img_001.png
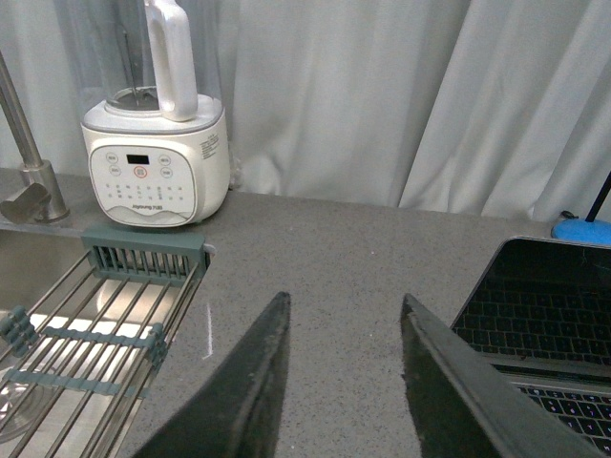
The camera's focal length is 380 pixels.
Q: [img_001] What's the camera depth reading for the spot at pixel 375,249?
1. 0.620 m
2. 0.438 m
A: 1
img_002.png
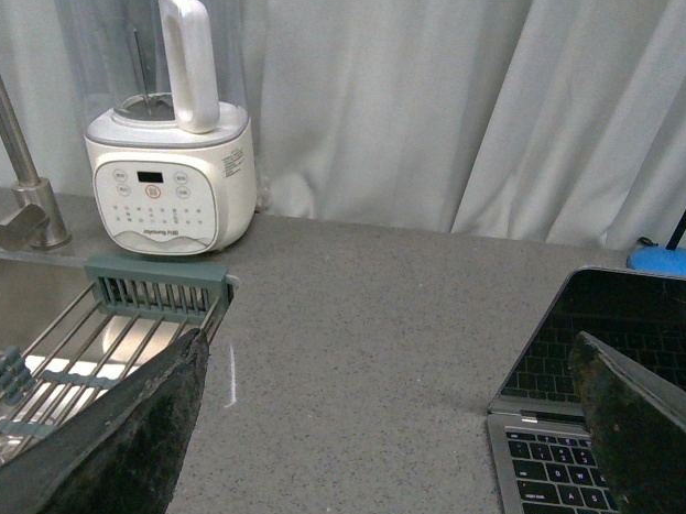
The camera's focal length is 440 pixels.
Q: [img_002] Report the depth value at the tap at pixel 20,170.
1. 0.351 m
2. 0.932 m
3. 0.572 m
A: 3
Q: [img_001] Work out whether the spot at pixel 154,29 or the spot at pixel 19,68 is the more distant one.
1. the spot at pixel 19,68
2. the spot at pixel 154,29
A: 1
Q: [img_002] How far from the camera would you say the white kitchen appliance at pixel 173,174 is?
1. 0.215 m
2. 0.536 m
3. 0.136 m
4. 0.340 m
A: 2
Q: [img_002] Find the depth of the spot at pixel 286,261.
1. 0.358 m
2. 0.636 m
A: 2
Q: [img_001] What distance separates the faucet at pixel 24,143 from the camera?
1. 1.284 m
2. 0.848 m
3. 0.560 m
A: 3
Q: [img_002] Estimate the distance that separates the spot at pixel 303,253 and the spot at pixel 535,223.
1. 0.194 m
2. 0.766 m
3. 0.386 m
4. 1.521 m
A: 3
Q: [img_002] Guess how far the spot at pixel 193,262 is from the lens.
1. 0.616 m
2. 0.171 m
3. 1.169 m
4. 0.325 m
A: 1
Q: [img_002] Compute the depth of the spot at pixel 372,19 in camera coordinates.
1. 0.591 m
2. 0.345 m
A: 1
